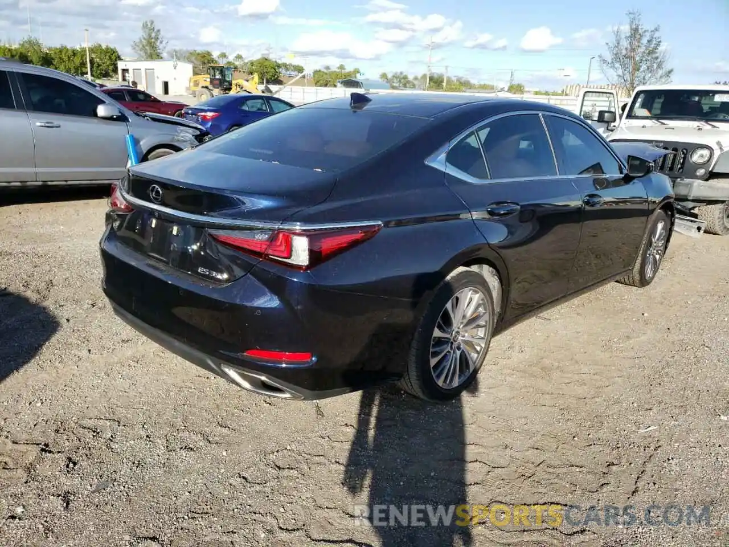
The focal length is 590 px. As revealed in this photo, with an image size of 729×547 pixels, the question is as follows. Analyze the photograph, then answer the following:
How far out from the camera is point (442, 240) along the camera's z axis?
9.51 ft

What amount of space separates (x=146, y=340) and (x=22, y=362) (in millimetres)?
708

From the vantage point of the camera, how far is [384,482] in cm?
265

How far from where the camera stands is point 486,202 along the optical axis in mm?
3193

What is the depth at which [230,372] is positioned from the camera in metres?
2.64

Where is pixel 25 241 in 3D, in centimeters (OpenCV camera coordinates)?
(-338, -32, 589)

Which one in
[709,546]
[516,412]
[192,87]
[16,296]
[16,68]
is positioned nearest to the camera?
[709,546]

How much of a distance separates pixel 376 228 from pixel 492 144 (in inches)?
47.5

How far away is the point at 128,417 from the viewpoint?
9.98 ft

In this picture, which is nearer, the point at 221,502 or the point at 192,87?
the point at 221,502

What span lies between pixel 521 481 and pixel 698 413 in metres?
1.38

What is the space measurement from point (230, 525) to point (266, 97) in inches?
612

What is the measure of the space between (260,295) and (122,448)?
1.07 meters

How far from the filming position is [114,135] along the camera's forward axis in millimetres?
7527

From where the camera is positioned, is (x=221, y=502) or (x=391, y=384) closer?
(x=221, y=502)

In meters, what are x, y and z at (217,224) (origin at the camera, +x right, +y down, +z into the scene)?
(-0.62, -0.21, 2.51)

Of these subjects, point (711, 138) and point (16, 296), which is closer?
point (16, 296)

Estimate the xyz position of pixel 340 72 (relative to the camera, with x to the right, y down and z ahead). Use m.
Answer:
(-3.10, -25.77, 75.62)

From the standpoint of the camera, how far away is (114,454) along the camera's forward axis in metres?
2.74

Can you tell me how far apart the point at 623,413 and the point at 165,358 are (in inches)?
108

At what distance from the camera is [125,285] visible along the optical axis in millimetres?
2967

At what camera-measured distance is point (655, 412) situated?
3.38m

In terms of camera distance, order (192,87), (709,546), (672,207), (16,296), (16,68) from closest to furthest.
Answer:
1. (709,546)
2. (16,296)
3. (672,207)
4. (16,68)
5. (192,87)
